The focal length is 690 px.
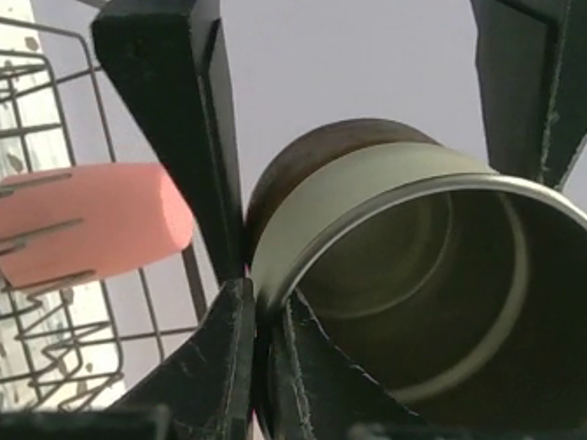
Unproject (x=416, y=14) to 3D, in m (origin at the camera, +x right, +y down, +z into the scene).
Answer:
(0.096, -0.160, 0.538)

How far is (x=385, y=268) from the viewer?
19.1 cm

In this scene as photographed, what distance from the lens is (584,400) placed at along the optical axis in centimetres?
14.7

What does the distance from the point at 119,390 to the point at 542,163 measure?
1.614 feet

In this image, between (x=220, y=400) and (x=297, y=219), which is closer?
(x=220, y=400)

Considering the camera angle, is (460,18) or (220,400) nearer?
(220,400)

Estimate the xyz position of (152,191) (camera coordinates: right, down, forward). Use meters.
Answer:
(-0.082, -0.017, 0.397)

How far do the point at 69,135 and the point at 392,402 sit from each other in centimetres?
51.3

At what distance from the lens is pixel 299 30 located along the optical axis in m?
0.554

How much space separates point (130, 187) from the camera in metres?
0.397

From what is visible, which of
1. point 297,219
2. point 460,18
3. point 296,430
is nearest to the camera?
point 296,430

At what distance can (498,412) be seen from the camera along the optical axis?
16.0 centimetres

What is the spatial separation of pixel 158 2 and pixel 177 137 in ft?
0.101

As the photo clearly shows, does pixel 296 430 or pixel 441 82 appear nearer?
pixel 296 430

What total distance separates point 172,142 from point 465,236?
0.080m

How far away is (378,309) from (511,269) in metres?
0.038

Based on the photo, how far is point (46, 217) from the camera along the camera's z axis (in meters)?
0.394

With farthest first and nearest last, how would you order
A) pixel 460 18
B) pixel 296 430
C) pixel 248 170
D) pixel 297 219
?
pixel 248 170, pixel 460 18, pixel 297 219, pixel 296 430

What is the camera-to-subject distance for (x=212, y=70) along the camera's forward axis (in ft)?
0.524

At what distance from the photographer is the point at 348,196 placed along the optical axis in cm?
13.1

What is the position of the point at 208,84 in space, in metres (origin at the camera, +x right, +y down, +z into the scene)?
(-0.019, -0.031, 0.156)

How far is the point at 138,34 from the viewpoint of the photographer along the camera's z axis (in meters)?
0.148

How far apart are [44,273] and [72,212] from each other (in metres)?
0.041
